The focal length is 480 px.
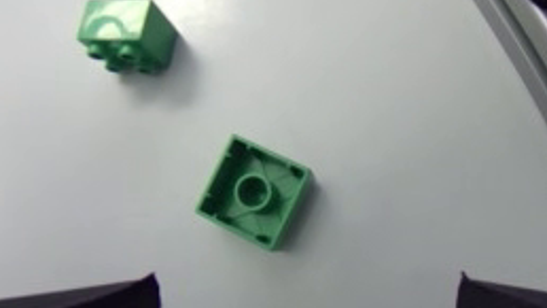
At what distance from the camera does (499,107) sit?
7.11 inches

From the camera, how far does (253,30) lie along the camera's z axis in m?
0.21

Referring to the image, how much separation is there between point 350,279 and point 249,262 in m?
0.04

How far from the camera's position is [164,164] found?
201 millimetres

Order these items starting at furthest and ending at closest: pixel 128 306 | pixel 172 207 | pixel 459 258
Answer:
1. pixel 172 207
2. pixel 459 258
3. pixel 128 306

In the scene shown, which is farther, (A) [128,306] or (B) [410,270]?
(B) [410,270]

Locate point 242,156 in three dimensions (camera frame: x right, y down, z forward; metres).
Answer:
(-0.012, 0.001, 0.182)

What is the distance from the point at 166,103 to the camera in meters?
0.21

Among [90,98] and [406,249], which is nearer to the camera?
[406,249]

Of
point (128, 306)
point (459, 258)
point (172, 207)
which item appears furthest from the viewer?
point (172, 207)

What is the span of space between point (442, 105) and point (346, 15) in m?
0.06

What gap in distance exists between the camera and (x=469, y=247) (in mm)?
172

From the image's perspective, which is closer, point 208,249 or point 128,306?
point 128,306

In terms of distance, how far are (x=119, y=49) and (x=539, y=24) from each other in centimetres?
16.3

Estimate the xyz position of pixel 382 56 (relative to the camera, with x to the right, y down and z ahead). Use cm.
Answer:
(4.5, -4.1, 19.3)

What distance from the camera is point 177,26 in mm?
213

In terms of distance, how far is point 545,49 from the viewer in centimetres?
15.2

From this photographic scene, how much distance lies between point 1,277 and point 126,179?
87mm

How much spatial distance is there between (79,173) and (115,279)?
0.05 metres

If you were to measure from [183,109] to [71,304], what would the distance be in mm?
139

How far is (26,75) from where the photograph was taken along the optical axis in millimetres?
225

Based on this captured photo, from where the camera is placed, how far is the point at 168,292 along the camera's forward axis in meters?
0.19

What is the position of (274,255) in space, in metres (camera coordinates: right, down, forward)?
(0.000, 0.040, 0.185)
